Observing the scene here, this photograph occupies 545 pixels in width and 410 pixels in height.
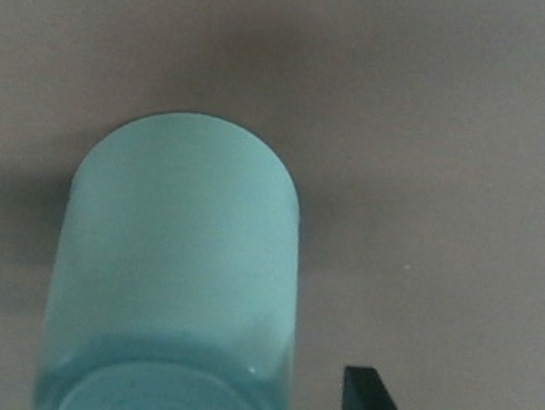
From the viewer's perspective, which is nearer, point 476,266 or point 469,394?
point 476,266

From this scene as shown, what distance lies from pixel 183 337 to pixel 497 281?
0.137 metres

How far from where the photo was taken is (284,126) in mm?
191

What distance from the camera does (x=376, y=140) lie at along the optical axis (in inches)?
7.71

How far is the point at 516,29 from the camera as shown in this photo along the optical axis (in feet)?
0.591

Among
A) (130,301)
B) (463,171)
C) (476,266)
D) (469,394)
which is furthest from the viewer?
(469,394)

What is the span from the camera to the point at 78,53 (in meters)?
0.174

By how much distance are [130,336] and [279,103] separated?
87mm

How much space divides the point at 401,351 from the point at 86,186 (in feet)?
0.428

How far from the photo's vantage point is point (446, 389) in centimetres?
25.4

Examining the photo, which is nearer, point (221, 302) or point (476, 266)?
point (221, 302)

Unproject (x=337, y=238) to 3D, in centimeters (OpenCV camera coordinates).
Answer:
(2.0, 1.0, 21.4)

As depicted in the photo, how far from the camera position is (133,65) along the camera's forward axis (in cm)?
17.7

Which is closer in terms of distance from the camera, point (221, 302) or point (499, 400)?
point (221, 302)

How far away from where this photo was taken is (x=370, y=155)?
199 millimetres

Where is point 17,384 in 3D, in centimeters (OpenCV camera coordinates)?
(-9.7, 6.8, 24.1)

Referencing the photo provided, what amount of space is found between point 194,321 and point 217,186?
4.8 cm

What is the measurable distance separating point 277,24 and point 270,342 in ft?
0.283

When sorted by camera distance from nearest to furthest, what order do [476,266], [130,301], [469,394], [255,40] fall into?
[130,301], [255,40], [476,266], [469,394]

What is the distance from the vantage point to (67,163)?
19.3cm

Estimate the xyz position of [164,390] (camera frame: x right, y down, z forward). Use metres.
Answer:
(-0.022, 0.037, 0.131)

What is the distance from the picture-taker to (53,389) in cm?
13.2

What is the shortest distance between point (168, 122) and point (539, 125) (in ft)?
0.360
